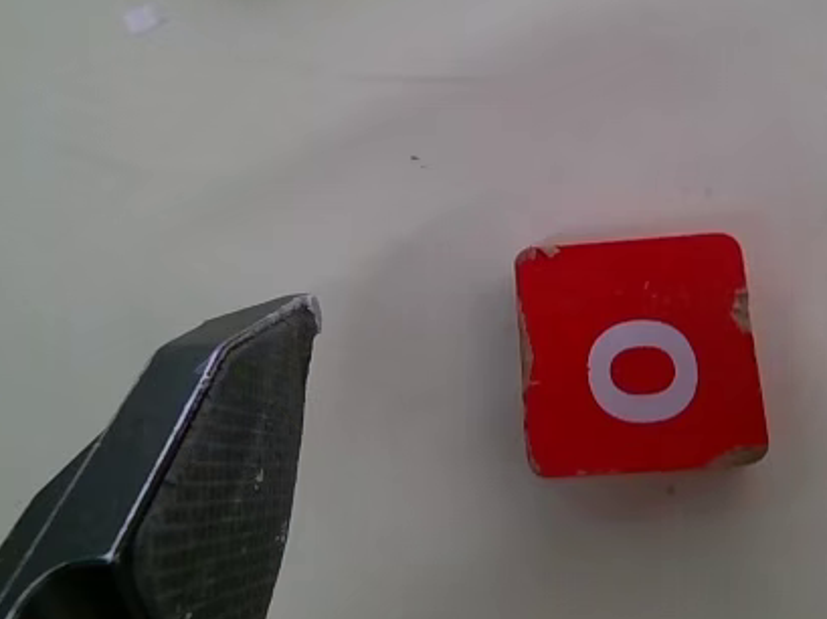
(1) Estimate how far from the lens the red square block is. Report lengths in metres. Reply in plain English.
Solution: Depth: 0.103 meters.
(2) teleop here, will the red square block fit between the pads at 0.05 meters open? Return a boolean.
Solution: true
